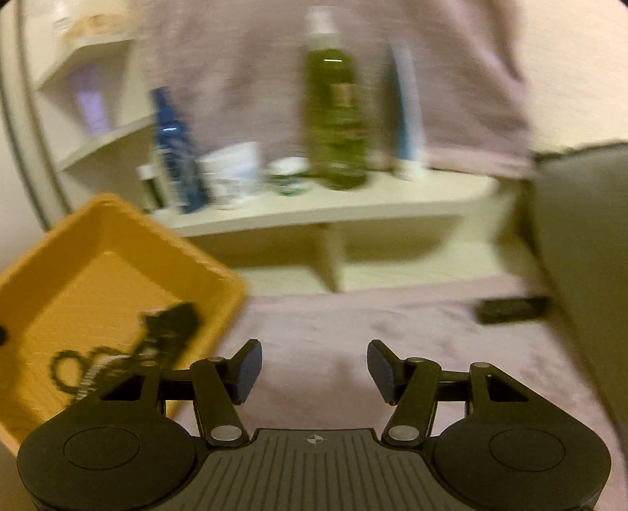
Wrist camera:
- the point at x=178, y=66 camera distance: 27 centimeters.
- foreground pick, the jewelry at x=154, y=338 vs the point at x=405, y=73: The point at x=405, y=73.
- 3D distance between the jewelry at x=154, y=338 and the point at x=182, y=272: 8 centimeters.
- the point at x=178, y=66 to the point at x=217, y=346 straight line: 31 centimeters.
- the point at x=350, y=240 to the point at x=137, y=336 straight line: 27 centimeters.
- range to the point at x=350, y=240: 37 centimeters.
